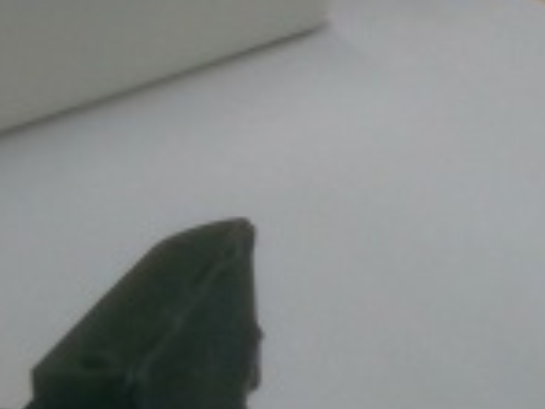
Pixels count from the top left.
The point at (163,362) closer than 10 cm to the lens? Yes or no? Yes
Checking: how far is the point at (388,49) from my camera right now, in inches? The point at (388,49) sits about 16.7 in away.
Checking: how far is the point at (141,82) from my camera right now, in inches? That's 16.1 in.
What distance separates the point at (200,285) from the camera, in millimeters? Looks like 82 mm.
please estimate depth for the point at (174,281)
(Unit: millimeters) Estimated at 83 mm.
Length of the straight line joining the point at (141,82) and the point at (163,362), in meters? Around 0.348 m, point to point.
